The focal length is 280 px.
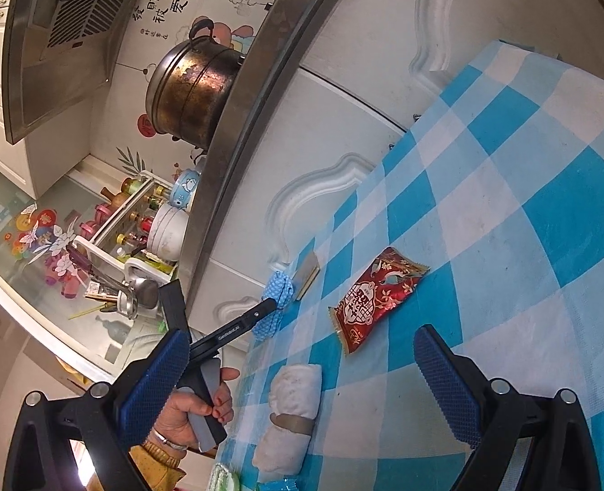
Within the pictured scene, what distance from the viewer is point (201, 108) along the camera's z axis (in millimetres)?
498

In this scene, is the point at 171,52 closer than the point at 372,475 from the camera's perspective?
No

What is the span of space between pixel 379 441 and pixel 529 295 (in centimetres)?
11.2

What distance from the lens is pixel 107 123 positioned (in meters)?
0.927

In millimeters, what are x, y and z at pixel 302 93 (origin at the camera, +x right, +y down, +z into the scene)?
(1, -188, 308)

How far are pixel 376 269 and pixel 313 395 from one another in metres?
0.110

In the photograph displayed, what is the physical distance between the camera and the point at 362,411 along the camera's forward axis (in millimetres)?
154

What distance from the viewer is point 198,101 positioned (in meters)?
0.487

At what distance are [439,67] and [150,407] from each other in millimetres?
379

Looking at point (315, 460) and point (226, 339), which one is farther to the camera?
point (226, 339)

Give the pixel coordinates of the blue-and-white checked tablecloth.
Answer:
(574, 204)

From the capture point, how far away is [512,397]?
54mm

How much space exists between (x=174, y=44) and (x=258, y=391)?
3.334 feet

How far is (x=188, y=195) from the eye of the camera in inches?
27.01

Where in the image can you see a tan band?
(290, 418)

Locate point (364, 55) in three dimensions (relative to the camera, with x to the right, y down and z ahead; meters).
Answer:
(0.071, -0.218, 0.261)

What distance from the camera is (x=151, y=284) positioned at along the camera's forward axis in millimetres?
690

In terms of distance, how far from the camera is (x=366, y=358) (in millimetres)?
182

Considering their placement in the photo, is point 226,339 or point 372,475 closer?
point 372,475
